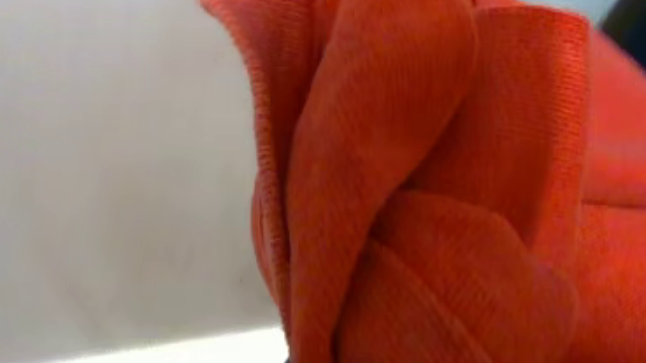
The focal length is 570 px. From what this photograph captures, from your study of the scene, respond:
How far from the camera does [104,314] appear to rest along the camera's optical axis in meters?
0.346

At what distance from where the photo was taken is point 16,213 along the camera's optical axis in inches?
9.67

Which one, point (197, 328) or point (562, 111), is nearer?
point (562, 111)

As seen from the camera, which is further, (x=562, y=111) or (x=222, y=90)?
(x=222, y=90)

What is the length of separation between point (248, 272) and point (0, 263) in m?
0.138

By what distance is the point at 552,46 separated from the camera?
8.8cm

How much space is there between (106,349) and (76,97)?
236 mm

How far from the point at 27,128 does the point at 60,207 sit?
51mm

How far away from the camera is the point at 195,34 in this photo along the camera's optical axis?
0.196 metres

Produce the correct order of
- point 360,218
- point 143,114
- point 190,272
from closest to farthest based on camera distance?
point 360,218 < point 143,114 < point 190,272

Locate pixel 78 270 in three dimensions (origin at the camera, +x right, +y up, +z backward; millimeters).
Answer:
(-119, -44, -297)

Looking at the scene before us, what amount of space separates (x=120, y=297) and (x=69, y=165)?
0.126 m

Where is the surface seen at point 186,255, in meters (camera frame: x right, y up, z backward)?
(-0.072, -0.039, -0.320)

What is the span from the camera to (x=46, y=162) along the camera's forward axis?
8.87 inches

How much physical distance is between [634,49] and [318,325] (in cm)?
20.2

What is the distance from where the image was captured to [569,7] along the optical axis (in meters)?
0.246

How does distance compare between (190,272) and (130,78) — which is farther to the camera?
(190,272)

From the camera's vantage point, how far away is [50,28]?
0.585 feet

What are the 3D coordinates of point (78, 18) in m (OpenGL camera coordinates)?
(-0.074, 0.050, -0.178)

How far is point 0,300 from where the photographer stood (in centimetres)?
29.7

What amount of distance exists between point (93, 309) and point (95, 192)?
0.114 m

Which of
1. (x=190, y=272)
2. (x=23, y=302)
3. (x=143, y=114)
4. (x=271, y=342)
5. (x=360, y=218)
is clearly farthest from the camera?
(x=271, y=342)

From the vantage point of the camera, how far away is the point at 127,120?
0.721ft
